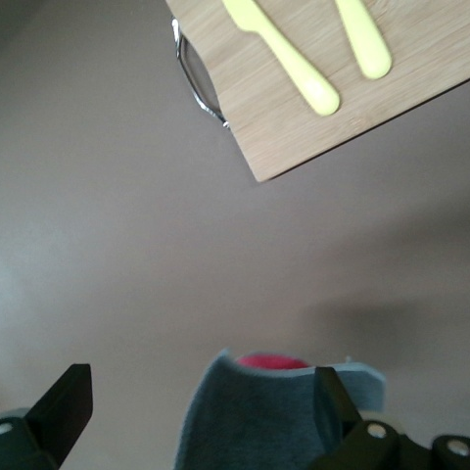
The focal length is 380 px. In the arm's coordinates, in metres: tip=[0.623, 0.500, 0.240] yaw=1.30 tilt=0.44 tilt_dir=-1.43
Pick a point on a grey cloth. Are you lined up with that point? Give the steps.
Grey cloth: pixel (258, 416)
Where the gripper would land: (213, 364)
Offset right in the picture ~ 0.021 m
Offset up in the picture ~ -0.022 m
Picture right, in the arm's axes = (cos(yaw), sin(yaw)) = (cos(1.30), sin(1.30)) = (0.267, 0.964)
Picture up, in the arm's axes = (-sin(yaw), cos(yaw)) = (-0.964, 0.267)
Move = offset right * picture right + offset up * picture up = 0.021 * (0.267, 0.964) + (-0.022) * (-0.964, 0.267) = (0.027, 0.014) m
Target = tip + move = (0.623, 0.500) + (0.027, 0.014) = (0.650, 0.514) m
Length of the move = sqrt(0.027**2 + 0.014**2) = 0.030 m
Lined up (within 0.02 m)? 0.030 >= 0.02, so no
